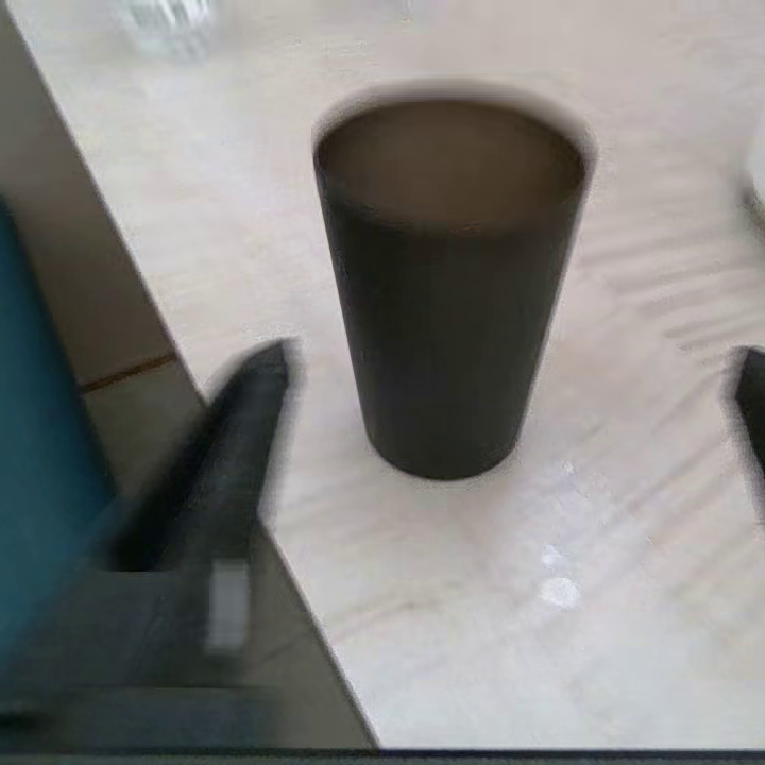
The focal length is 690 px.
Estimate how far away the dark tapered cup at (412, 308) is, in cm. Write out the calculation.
Real size ≈ 12.5 cm
Endpoints: (376, 449), (470, 91)
Size in pixels = √((470 - 376)² + (449 - 91)²) = 370 px
Depth = focal length · real size / size in pixels = 690 · 12.5 / 370 = 23.3 cm
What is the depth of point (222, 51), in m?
0.531
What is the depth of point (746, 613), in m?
0.219
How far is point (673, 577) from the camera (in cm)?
22.7
